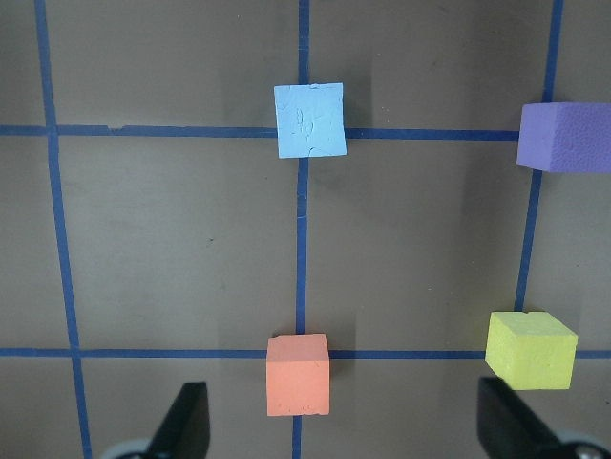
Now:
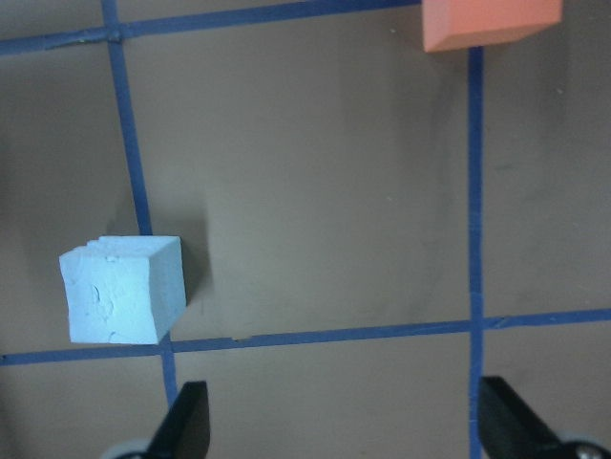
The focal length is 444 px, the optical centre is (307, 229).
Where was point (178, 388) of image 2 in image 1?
[58, 168]
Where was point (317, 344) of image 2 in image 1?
[178, 139]
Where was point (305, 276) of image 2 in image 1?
[171, 76]
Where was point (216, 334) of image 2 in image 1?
[94, 121]
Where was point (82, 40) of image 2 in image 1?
out of view
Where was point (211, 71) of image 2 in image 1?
out of view
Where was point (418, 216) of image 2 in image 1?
[265, 33]
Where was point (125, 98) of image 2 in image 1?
out of view
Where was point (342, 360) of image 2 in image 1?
[198, 155]
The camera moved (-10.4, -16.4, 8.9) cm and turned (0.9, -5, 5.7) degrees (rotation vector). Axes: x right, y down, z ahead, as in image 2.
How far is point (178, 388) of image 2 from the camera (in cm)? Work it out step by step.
Same point in image 1: (58, 168)
Lens distortion: small
Without the rotation = (58, 168) rotated by (-0.9, 5, -5.7) degrees = (103, 200)
Disparity in y = 200 - 388 = -188 px
Pixels from centre = 200 - 229 = -29 px
Depth = (focal length * move down - pixels from centre * move ahead) / disparity = (444 * (-16.4) - (-29) * 8.9) / (-188) = (-7281.6 - (-258.1)) / (-188) = -7023.5 / (-188) = 37.4 cm
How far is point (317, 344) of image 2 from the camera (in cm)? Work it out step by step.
Same point in image 1: (178, 139)
Lens distortion: small
Without the rotation = (178, 139) rotated by (-0.9, 5, -5.7) degrees = (212, 159)
Disparity in y = 159 - 344 = -185 px
Pixels from centre = 159 - 229 = -70 px
Depth = (focal length * move down - pixels from centre * move ahead) / disparity = (444 * (-16.4) - (-70) * 8.9) / (-185) = (-7281.6 - (-623)) / (-185) = -6658.6 / (-185) = 36.0 cm
